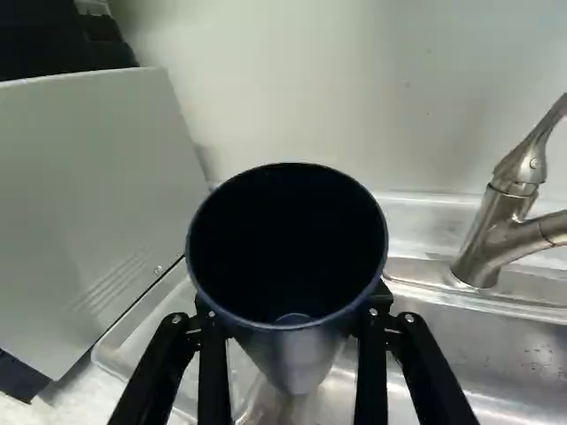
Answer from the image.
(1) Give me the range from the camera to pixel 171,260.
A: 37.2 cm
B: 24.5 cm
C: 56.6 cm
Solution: A
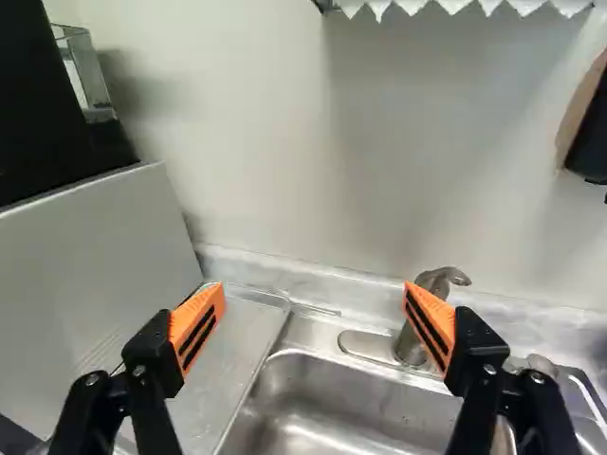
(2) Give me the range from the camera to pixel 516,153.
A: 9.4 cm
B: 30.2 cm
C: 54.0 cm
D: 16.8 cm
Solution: B
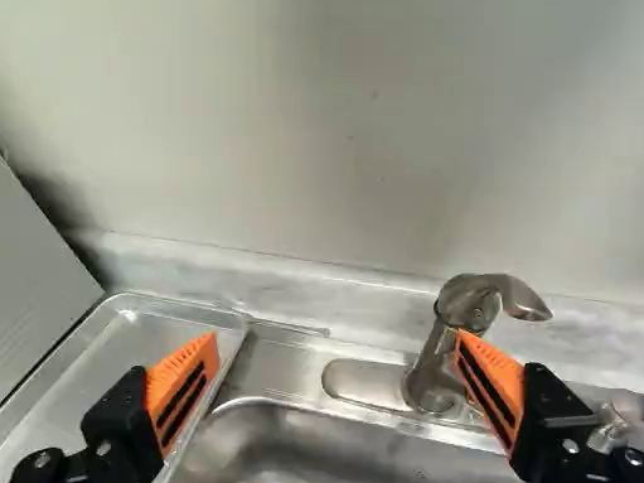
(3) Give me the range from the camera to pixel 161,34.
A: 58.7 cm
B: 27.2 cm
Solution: B
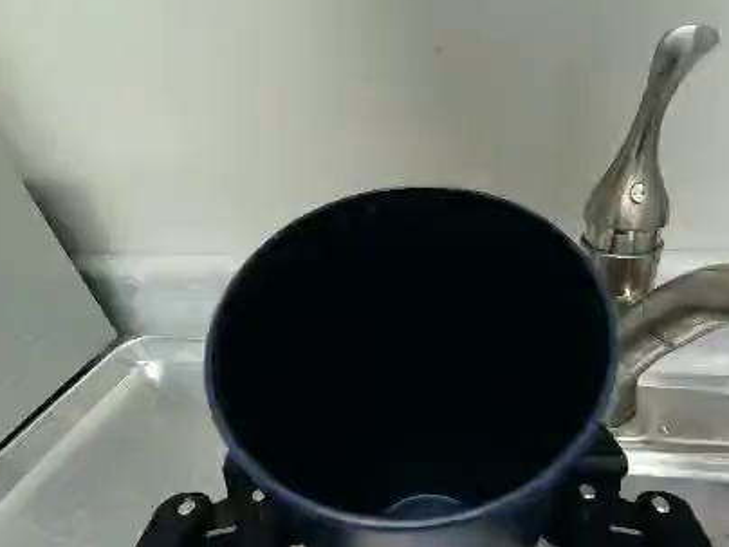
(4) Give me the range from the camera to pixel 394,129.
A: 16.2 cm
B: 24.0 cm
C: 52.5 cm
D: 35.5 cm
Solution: D
